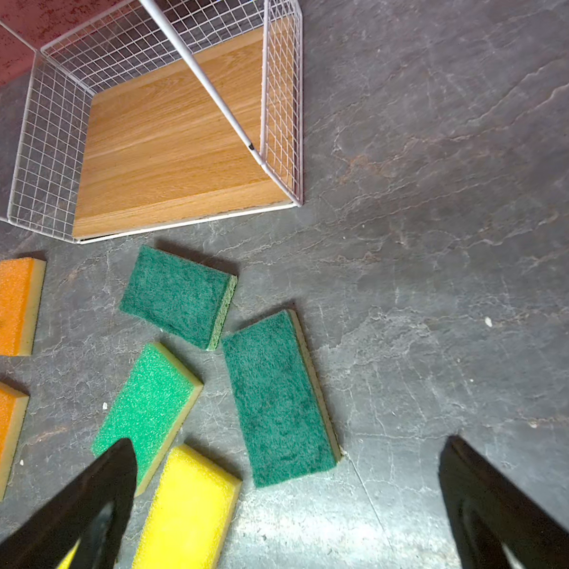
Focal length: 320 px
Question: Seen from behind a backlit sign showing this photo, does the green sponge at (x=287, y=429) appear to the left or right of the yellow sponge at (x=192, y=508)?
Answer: left

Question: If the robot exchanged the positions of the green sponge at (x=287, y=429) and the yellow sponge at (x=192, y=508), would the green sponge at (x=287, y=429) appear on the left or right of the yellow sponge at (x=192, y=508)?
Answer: left

